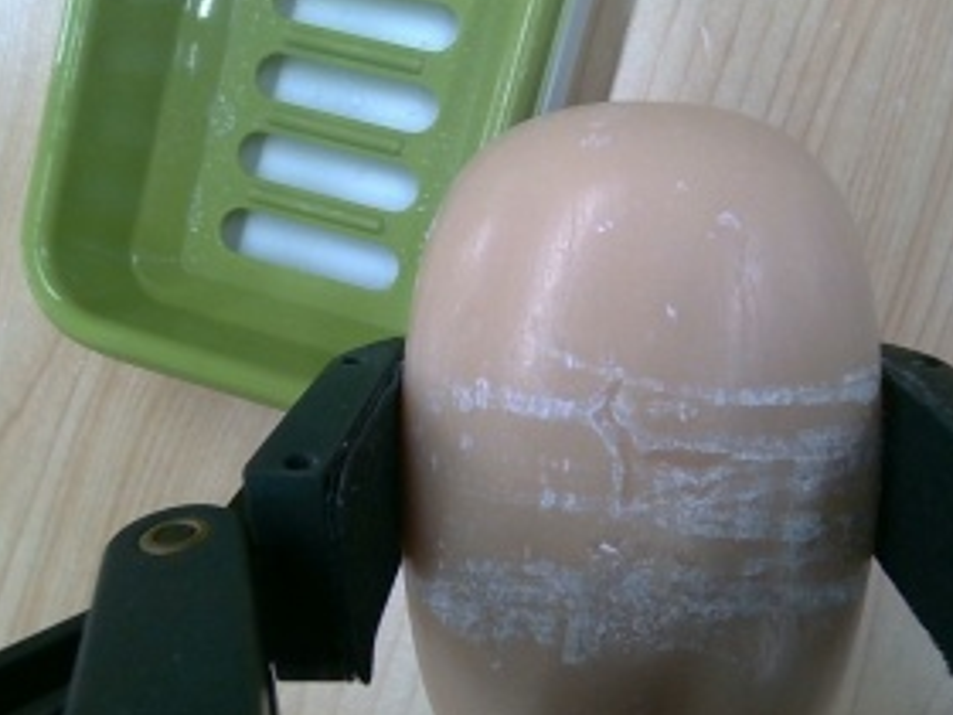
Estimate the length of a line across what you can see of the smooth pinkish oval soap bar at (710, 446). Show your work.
Real size ≈ 5.1 cm
Opposite edges: (406, 446), (876, 446)
Size in pixels = 876 − 406 = 470 px
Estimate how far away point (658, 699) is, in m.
0.076
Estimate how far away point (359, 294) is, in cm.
16.3
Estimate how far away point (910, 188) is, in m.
0.153
